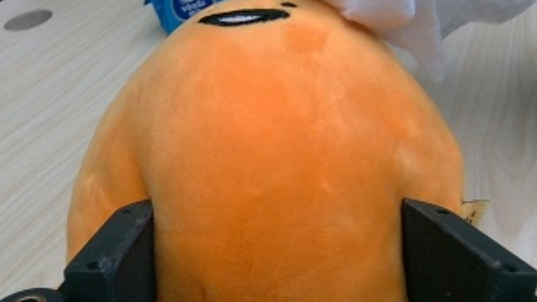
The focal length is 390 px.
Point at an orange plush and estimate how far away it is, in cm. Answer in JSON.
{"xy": [274, 133], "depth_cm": 7.8}
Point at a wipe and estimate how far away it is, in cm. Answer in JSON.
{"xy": [412, 16], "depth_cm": 11.2}
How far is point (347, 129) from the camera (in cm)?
8.2
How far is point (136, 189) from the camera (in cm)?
9.0
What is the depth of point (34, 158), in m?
0.242
